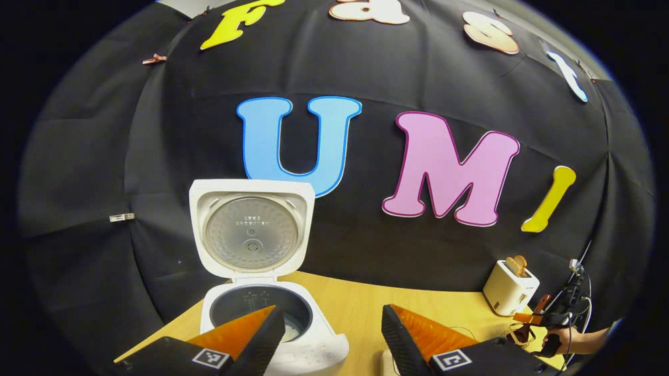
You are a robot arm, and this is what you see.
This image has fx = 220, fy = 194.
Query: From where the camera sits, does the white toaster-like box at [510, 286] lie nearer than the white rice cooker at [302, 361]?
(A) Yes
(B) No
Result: (B)
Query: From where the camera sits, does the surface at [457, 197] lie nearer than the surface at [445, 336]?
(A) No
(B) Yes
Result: (A)
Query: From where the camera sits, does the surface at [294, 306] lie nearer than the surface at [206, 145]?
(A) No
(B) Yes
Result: (B)
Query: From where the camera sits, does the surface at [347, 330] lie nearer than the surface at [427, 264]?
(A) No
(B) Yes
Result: (B)
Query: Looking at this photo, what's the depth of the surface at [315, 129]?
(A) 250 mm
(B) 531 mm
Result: (B)
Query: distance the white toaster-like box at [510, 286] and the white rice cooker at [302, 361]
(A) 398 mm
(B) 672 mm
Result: (B)
